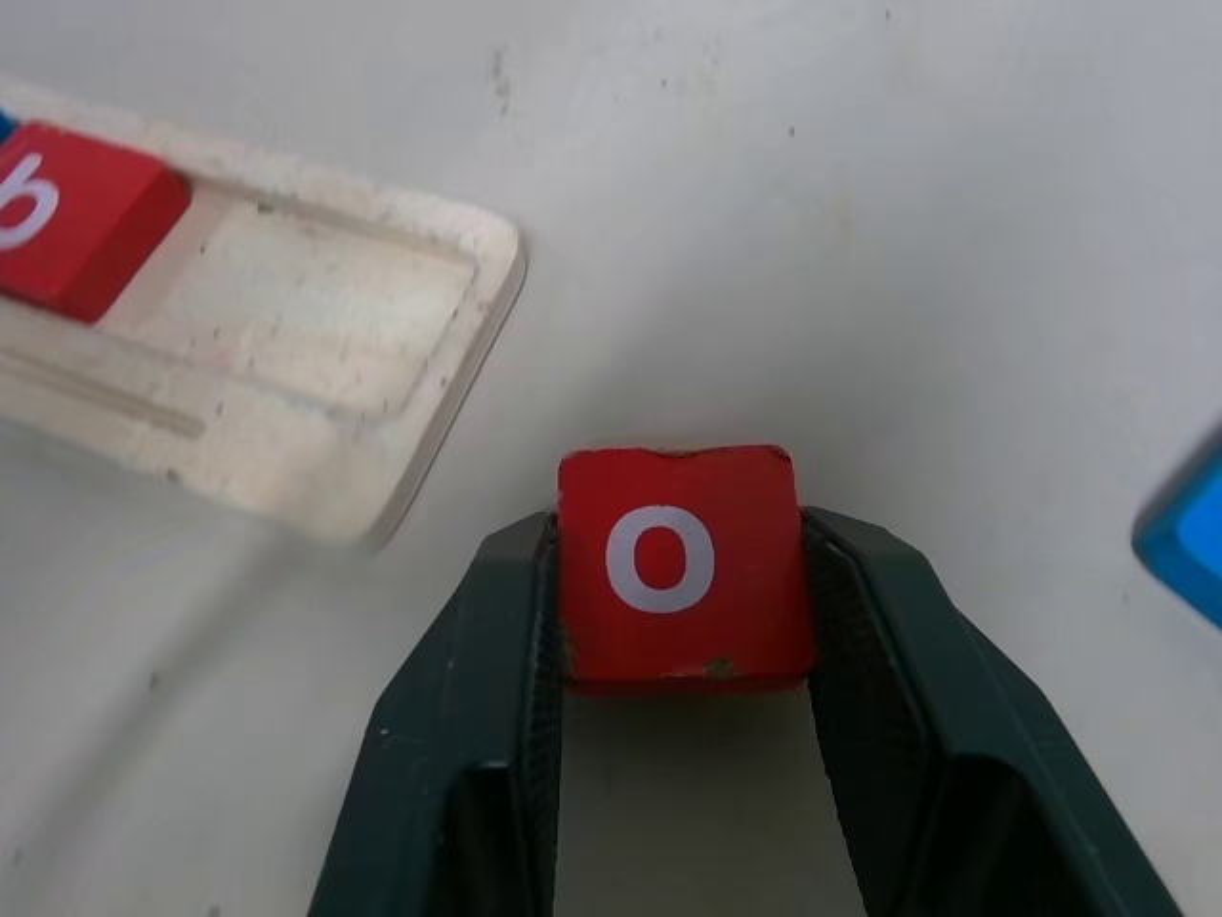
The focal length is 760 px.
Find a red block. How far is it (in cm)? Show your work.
Pixel: (684, 597)
Edge pixels: (684, 454), (688, 693)
Apparent size = sqrt((688 - 684)^2 + (693 - 454)^2) = 239 px
Actual size: about 2.8 cm
Distance from the camera = focal length * actual size / apparent size = 760 * 2.8 / 239 = 8.9 cm
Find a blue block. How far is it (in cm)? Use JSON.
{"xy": [1177, 539], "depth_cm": 9.6}
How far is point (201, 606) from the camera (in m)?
0.10
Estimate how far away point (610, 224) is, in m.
0.13
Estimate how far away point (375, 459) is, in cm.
10.6
